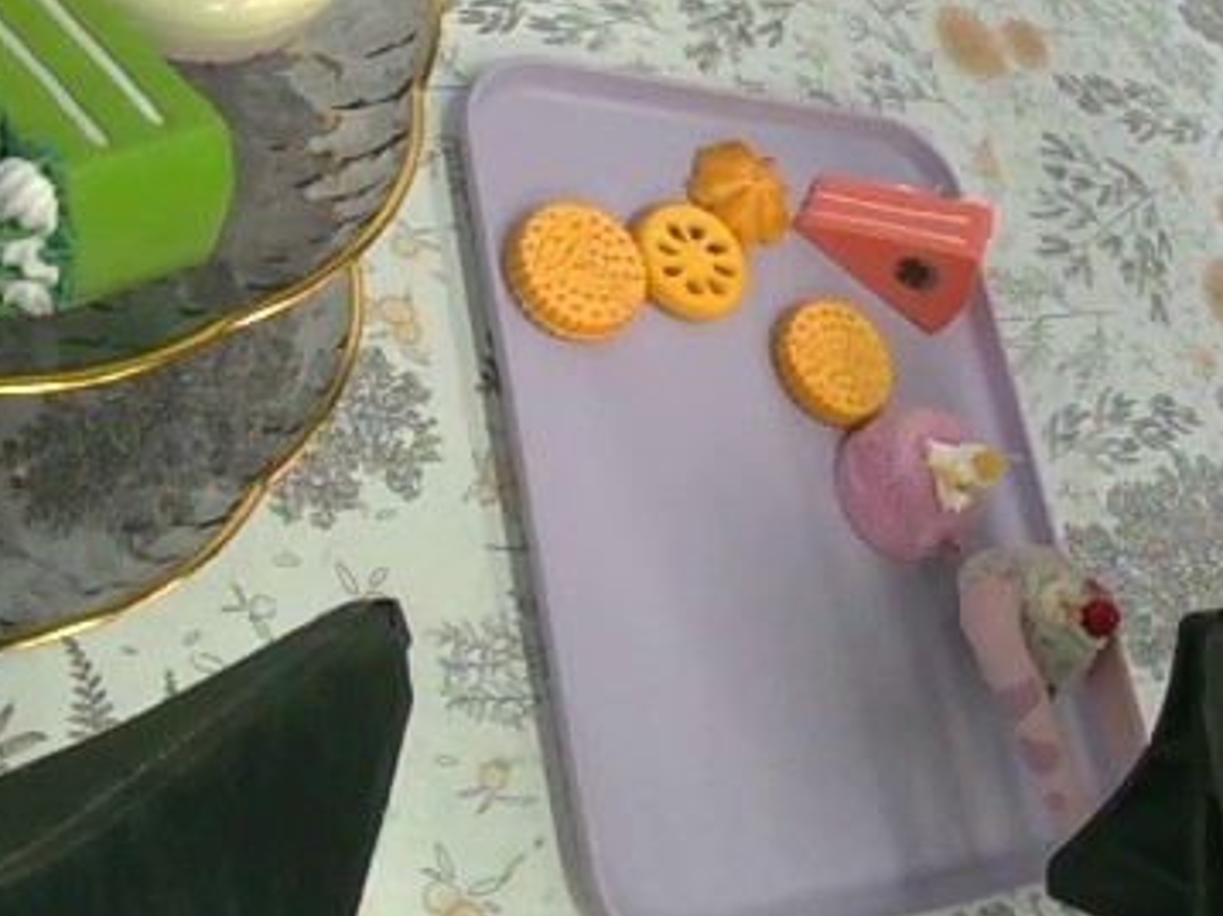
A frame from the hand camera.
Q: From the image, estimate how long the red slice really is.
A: 0.071 m
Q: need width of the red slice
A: 0.042 m
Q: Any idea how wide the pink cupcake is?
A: 0.053 m
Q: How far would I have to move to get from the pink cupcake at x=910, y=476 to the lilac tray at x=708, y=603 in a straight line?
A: 0.087 m
